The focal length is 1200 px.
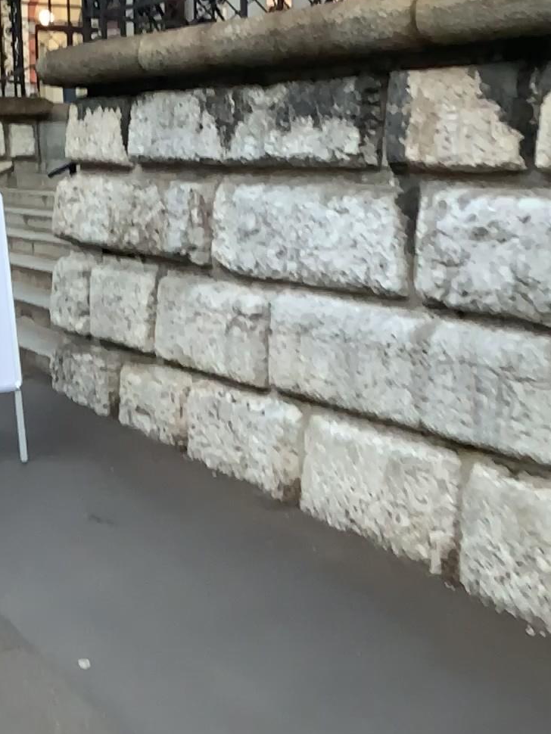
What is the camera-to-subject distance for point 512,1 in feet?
11.1

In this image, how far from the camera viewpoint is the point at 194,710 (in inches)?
121

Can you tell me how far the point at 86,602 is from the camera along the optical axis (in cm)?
373

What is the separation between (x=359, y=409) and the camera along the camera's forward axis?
169 inches

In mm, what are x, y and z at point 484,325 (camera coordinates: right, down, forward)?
(650, -132, 3737)

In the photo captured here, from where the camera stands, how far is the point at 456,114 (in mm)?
3852

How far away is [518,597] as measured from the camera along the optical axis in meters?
3.67

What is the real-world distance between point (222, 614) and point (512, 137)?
169 cm

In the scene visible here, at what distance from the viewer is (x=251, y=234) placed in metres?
4.84

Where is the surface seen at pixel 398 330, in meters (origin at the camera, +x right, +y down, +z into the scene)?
(0.42, -0.13, 4.09)

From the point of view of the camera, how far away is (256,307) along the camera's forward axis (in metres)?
4.82

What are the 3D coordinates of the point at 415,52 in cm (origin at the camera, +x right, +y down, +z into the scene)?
(47, -105, 398)

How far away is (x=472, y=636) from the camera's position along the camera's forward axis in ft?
11.6
